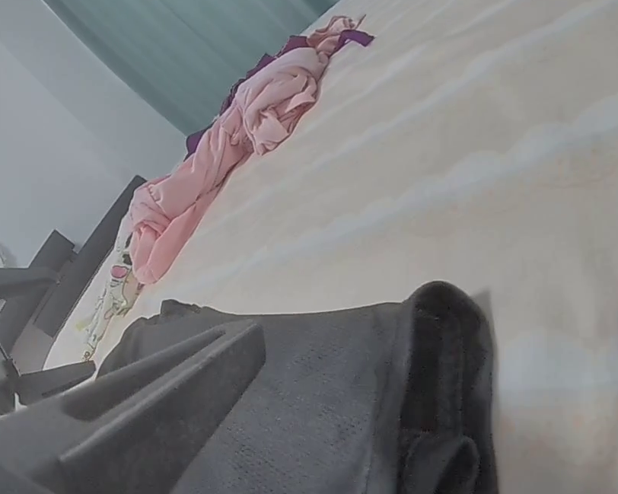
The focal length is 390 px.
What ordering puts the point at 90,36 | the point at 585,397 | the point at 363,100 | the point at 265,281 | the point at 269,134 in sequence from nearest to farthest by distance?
the point at 585,397 → the point at 265,281 → the point at 363,100 → the point at 269,134 → the point at 90,36

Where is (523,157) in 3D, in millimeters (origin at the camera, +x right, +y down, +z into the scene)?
(74, -29, 122)

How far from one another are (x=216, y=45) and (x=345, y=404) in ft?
7.59

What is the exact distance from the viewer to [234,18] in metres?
1.85

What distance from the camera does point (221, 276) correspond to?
1.071 feet

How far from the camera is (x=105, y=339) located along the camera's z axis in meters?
0.62

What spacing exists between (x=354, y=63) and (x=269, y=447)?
1.226 ft

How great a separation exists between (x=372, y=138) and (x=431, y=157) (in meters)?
0.08

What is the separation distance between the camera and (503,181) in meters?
0.13

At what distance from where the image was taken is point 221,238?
1.293 ft

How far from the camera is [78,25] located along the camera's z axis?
247.9cm

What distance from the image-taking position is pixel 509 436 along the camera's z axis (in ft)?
0.27

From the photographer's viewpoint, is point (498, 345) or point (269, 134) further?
point (269, 134)

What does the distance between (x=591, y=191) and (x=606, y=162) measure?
11 mm

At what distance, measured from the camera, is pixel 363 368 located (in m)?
0.12

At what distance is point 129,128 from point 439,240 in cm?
306.3

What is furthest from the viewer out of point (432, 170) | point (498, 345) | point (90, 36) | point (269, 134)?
point (90, 36)

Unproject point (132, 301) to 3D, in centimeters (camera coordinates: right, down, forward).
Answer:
(-24.5, 8.2, 57.1)

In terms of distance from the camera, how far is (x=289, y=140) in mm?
412

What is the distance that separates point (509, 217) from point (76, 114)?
3.10 metres

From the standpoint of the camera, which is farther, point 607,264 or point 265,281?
point 265,281

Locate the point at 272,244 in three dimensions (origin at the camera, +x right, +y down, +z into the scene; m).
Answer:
(-0.025, -0.001, 0.276)

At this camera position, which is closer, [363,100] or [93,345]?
[363,100]
